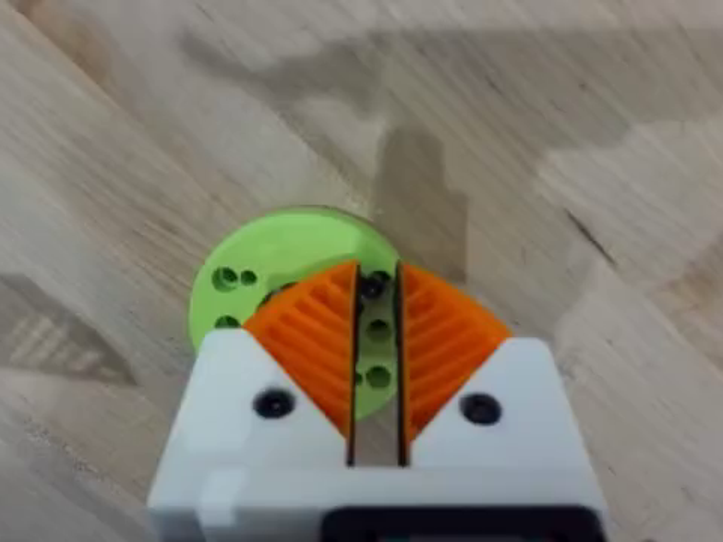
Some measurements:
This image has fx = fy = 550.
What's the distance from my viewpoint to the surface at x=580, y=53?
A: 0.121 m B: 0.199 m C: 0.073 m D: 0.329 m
B

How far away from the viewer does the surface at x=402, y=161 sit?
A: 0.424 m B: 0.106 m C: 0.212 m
C

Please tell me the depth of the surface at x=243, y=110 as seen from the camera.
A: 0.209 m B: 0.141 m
A

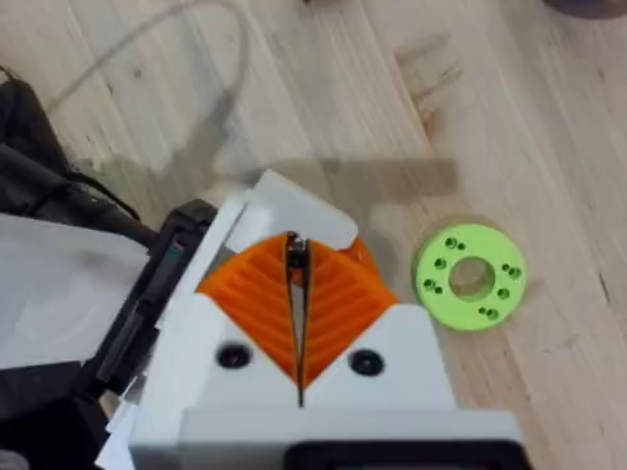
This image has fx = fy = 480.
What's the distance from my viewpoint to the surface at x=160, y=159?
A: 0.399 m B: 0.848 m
A

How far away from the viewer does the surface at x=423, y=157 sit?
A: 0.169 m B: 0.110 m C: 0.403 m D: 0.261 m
C

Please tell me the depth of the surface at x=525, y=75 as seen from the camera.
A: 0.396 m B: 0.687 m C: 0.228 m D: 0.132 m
A

